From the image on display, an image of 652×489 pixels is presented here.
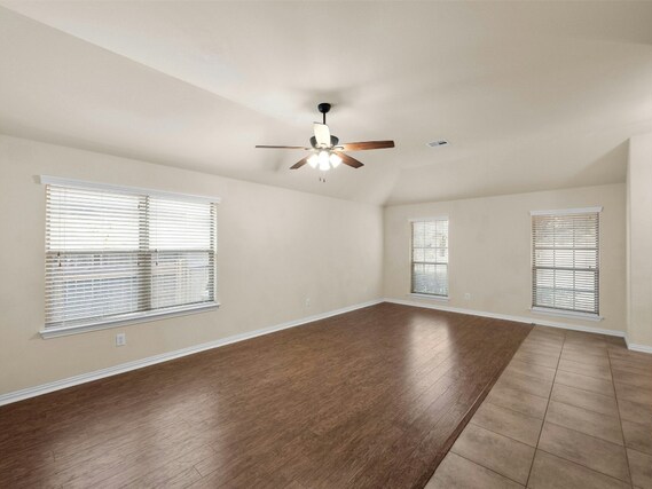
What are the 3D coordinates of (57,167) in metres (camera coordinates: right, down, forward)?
(-2.74, -0.78, 2.89)

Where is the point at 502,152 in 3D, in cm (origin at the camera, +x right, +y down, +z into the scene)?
(276, -144, 483)

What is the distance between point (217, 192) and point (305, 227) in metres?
1.85

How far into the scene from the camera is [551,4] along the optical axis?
1.84 m

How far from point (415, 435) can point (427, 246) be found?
521cm

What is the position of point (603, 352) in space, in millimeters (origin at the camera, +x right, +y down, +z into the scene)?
(3741, 1460, 4236)

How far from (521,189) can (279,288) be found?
15.8ft

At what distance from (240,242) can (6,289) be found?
8.42 feet

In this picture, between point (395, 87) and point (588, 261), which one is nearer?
point (395, 87)

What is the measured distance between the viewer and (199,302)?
4.11 meters

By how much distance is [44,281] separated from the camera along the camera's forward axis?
2.83 meters

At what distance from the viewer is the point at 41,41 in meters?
1.95

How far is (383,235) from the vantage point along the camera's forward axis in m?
7.66

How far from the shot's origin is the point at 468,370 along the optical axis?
11.6 feet

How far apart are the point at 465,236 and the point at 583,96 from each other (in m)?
3.63

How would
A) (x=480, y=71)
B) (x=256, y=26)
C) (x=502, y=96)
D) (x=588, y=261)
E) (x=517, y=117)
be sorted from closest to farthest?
1. (x=256, y=26)
2. (x=480, y=71)
3. (x=502, y=96)
4. (x=517, y=117)
5. (x=588, y=261)

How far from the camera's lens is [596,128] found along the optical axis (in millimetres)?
3996

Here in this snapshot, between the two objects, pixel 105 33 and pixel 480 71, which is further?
pixel 480 71

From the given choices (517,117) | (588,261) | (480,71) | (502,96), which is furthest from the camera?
(588,261)

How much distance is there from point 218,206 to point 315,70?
2.50 m

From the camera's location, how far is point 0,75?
2109mm

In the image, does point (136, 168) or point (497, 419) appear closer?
point (497, 419)

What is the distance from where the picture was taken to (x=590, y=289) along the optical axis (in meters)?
5.31
